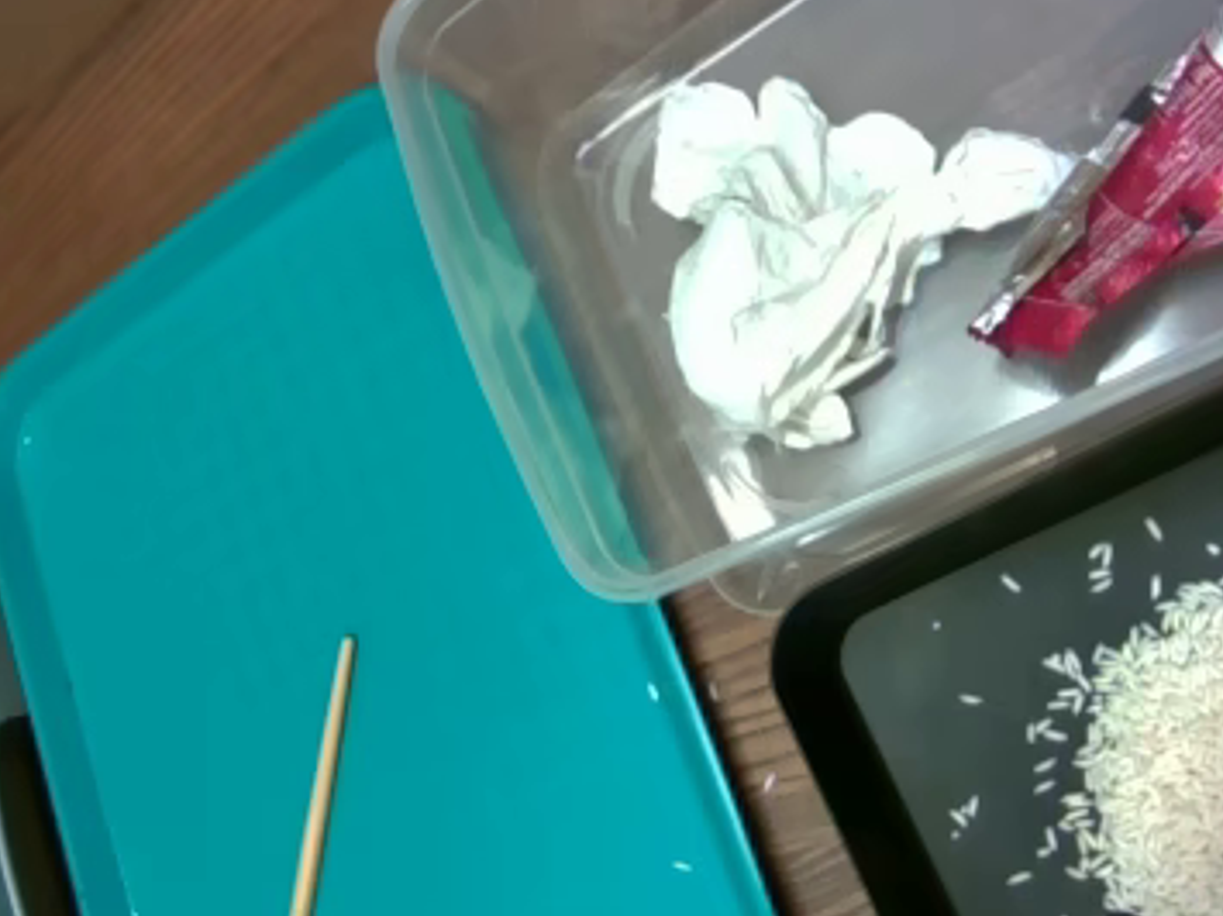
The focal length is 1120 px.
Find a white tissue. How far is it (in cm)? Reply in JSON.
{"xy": [825, 201], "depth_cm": 33.3}
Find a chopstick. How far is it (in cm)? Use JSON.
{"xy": [342, 687], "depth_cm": 43.7}
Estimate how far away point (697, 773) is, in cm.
36.5
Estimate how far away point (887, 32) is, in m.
0.34
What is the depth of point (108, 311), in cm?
49.9
